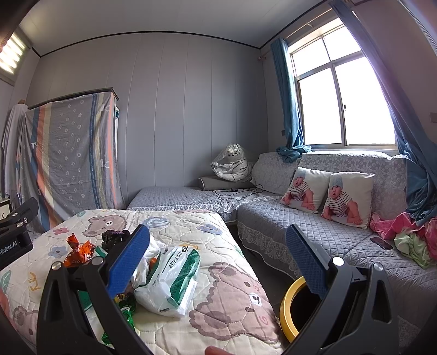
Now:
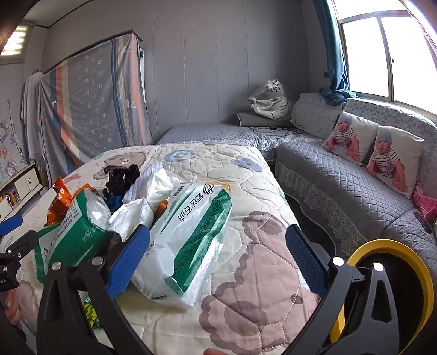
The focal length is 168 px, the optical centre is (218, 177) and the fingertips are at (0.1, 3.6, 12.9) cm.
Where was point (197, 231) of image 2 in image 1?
[181, 274]
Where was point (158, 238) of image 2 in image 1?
[160, 276]
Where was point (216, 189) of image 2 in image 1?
[189, 249]
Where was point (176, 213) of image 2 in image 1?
[168, 263]
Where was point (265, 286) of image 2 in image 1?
[226, 303]
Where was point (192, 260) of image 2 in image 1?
[180, 289]
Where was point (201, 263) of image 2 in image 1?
[185, 291]
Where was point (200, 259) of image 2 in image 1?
[185, 289]
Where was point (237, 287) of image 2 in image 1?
[209, 304]
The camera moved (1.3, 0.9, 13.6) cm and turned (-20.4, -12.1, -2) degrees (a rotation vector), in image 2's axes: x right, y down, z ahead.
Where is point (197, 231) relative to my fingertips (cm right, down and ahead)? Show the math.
Match in image 1: (181, 274)
Lens distortion: too large to triangulate
Depth by eye ≈ 17.9 cm
Right of the camera ≈ -2.3 cm
Down from the camera ≈ 6.0 cm
Offset = (right, down, depth) - fingertips = (-2.3, 6.0, 17.9) - (0.1, 3.6, 12.9) = (-2.4, 2.4, 5.0) cm
Between the fingers? no
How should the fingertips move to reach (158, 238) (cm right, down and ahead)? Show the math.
Match in image 1: (160, 276)
Lens distortion: too large to triangulate
Depth by eye ≈ 14.9 cm
Right of the camera ≈ -5.9 cm
Down from the camera ≈ 6.0 cm
Offset = (right, down, depth) - fingertips = (-5.9, 6.0, 14.9) - (0.1, 3.6, 12.9) = (-6.0, 2.4, 2.0) cm
Between the fingers? no
